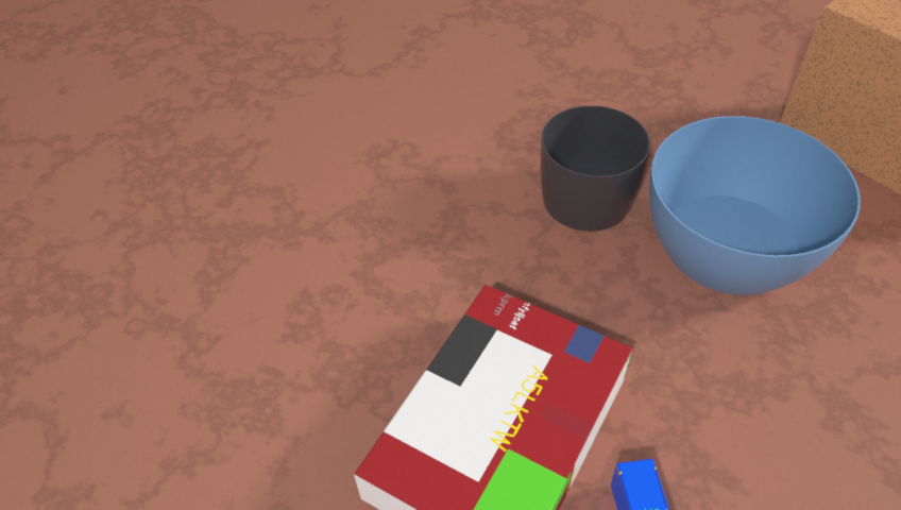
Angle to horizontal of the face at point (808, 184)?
74°
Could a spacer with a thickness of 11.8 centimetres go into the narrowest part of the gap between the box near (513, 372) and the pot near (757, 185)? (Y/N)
N
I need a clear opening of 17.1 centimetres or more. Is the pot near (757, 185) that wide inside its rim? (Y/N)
N
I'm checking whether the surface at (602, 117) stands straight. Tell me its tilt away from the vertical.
1°
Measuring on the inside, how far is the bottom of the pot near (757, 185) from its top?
5.2 centimetres
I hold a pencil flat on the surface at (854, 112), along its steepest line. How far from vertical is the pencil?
0°
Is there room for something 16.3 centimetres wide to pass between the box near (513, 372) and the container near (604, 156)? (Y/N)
N
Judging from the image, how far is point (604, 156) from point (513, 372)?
18.9 centimetres
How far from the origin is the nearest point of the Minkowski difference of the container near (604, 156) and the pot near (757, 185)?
0.4 centimetres
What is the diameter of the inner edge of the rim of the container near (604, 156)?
6.3 centimetres
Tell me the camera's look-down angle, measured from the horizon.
50°
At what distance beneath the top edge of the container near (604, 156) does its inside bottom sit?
4.8 centimetres
